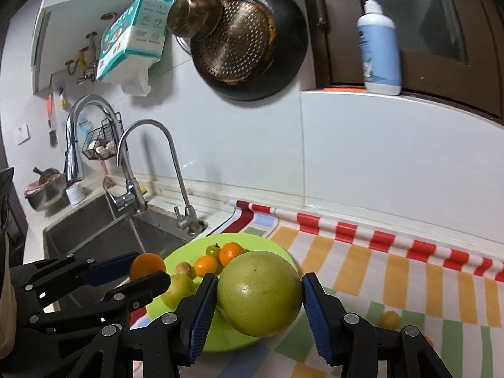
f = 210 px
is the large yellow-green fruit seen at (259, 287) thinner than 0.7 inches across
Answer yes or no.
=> no
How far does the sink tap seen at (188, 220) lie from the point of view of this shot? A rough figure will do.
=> approx. 17 inches
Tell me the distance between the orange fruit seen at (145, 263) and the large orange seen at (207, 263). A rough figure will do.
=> approx. 6 inches
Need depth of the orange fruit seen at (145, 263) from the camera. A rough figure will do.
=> approx. 6 inches
